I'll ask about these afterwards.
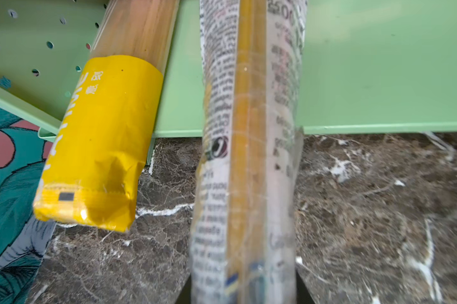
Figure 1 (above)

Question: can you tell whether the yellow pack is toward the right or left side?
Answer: left

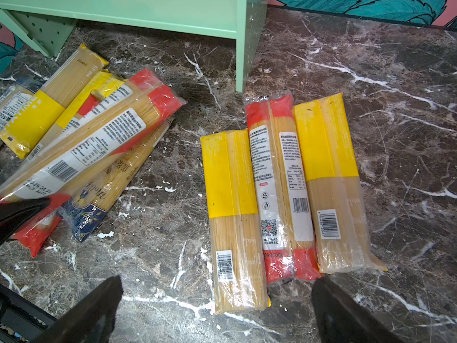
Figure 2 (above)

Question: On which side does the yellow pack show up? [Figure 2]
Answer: right

